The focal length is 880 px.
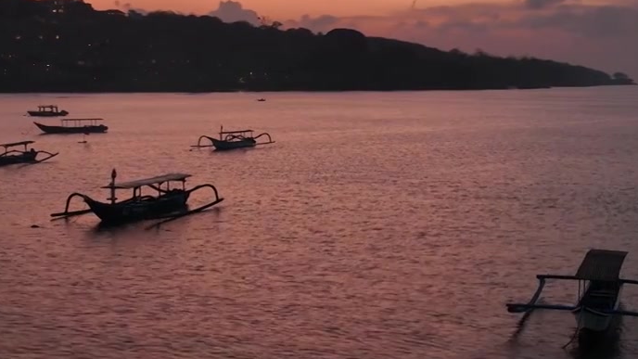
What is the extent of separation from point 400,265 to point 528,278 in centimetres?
541

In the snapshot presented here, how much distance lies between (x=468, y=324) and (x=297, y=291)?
709 centimetres

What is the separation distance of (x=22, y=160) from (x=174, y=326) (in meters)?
53.8

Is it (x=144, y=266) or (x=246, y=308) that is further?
(x=144, y=266)

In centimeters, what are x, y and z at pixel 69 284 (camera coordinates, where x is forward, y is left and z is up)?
(3357, 939, -395)

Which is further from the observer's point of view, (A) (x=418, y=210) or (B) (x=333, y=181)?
(B) (x=333, y=181)

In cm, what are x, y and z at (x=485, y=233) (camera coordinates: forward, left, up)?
(4381, -832, -269)

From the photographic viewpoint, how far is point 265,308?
29.9m

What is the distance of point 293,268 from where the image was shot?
118 ft

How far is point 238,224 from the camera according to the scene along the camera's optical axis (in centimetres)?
4726

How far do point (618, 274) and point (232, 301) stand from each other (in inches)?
512

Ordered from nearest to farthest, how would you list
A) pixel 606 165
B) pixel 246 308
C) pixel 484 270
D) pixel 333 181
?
pixel 246 308, pixel 484 270, pixel 333 181, pixel 606 165

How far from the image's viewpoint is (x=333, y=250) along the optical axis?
130ft

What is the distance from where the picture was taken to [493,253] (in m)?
38.7

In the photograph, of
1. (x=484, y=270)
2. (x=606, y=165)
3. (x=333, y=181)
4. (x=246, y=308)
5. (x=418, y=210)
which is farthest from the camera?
(x=606, y=165)

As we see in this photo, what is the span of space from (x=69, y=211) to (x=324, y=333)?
2776cm

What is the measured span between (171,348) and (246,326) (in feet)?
9.79

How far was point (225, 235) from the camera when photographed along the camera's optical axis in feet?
145

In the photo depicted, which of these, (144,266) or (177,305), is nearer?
(177,305)

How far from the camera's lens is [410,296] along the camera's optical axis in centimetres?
3136

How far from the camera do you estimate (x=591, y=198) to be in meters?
56.7

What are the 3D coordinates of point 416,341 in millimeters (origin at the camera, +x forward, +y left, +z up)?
(25947, -2890, -4791)

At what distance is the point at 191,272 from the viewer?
3573cm
